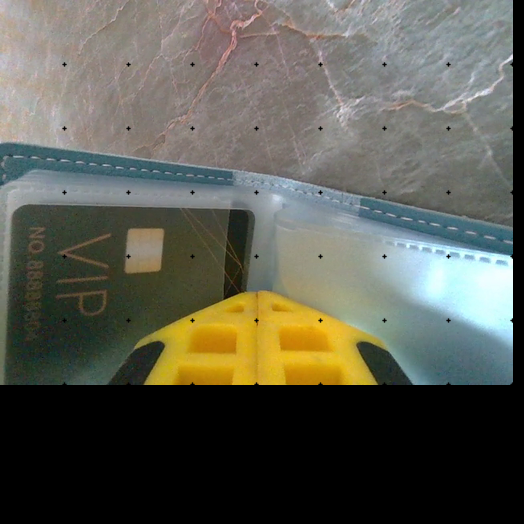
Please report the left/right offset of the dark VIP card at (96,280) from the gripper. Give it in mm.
Left: 36 mm
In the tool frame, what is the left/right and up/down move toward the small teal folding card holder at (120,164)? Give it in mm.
Left: 35 mm; up: 44 mm
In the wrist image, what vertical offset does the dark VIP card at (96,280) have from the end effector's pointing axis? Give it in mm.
Up: 25 mm
